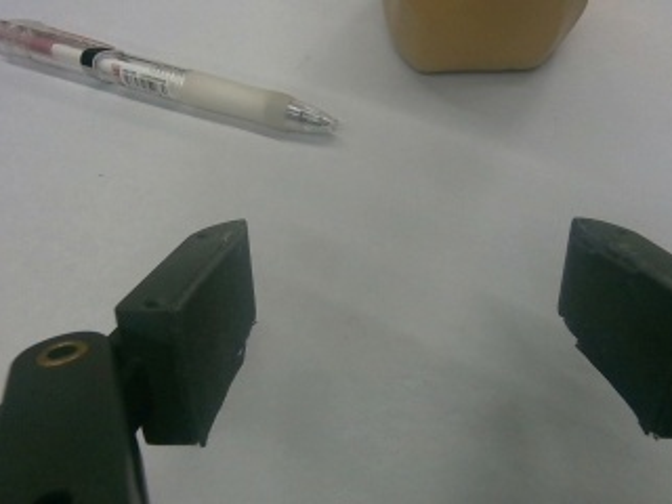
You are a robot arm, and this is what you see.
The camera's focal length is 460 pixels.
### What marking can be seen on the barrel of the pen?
It has a printed label with a barcode-like pattern of dark lines.

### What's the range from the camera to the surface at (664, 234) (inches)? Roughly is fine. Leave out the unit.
5

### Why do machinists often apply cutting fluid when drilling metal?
It cools and lubricates the drill bit so that it cuts better and lasts longer.

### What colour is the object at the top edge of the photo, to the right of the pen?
Tan or yellowish brown

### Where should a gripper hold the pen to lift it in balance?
Around the middle of its barrel

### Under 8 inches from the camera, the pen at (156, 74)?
Yep

